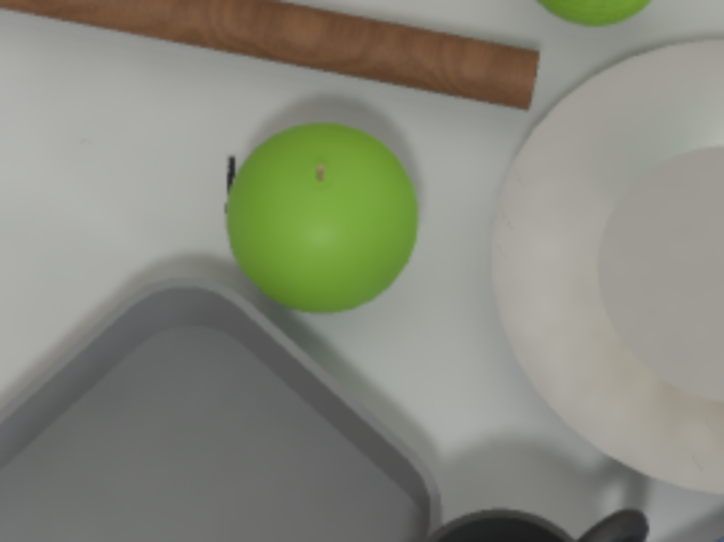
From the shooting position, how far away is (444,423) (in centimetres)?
111.5

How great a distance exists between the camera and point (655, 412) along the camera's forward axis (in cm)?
110.5

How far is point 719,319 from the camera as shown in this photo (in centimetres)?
112.8

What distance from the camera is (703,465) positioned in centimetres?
109.2

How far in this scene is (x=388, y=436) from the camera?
3.507 feet

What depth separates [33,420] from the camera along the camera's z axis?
1096mm
